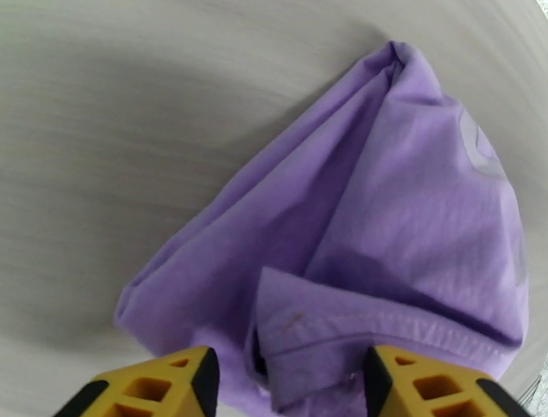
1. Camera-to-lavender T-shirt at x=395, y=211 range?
10.3 cm.
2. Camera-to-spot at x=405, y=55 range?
12.8 cm.
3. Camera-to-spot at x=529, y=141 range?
27.2 cm.
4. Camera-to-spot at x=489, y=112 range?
21.3 cm.
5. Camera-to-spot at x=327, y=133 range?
12.4 cm.
